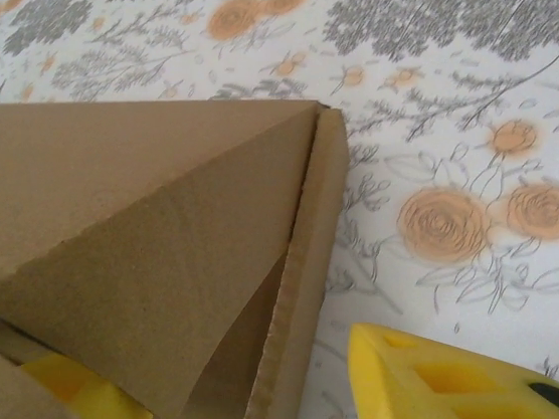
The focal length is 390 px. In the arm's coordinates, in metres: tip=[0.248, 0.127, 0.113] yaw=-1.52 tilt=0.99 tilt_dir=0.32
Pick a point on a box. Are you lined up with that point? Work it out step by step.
Box: pixel (151, 238)
Where the gripper would land if lowered vertically: (337, 371)
Gap right in the picture ≈ -0.015 m
Gap up in the picture ≈ 0.020 m
Picture right, in the arm's axes = (cos(yaw), sin(yaw)) = (cos(-1.52), sin(-1.52)) = (0.051, -0.999)
Picture up, in the arm's axes = (-sin(yaw), cos(yaw)) = (0.999, 0.051)
Move = gap right * picture right + gap up * picture up = -0.015 * (0.051, -0.999) + 0.020 * (0.999, 0.051) = (0.019, 0.016) m
New position = tip + move = (0.248, 0.127) + (0.019, 0.016) = (0.267, 0.143) m
Length of the move = sqrt(0.019^2 + 0.016^2) = 0.025 m
Lined up (within 0.02 m)? 0.025 >= 0.02, so no
